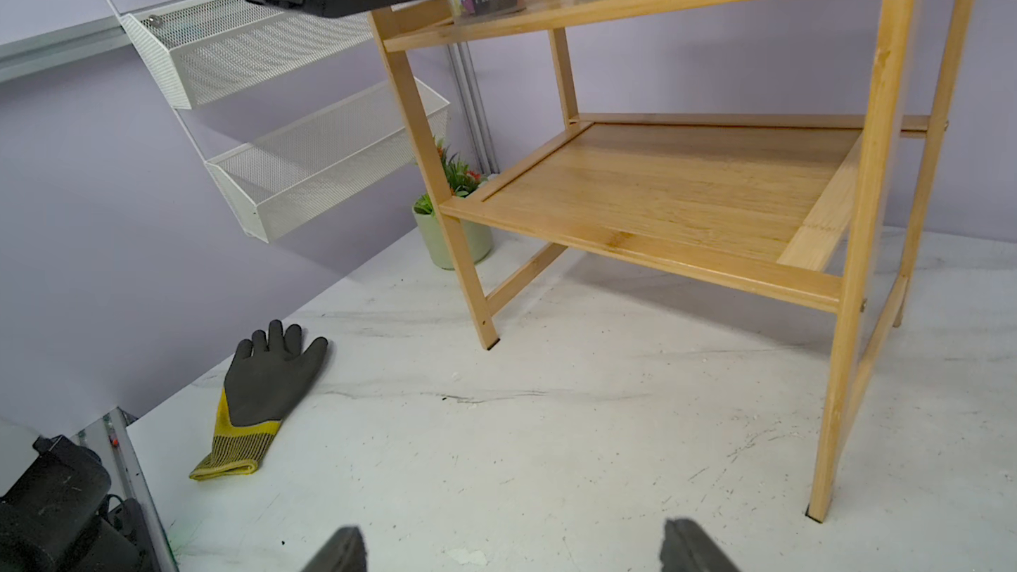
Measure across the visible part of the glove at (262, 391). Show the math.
Real size ~ 21.4 cm
Edges: (224, 475), (294, 325)
Size in the image = sqrt((294 - 224)**2 + (475 - 325)**2) = 166 px
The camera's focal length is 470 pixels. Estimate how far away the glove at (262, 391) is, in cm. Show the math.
Depth = focal length * real size / size in the image = 470 * 21.4 / 166 = 60.6 cm
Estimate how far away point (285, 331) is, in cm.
66.1
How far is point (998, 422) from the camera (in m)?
0.346
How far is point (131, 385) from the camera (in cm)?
66.0
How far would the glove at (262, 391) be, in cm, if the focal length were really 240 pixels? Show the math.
Depth = focal length * real size / size in the image = 240 * 21.4 / 166 = 30.9 cm
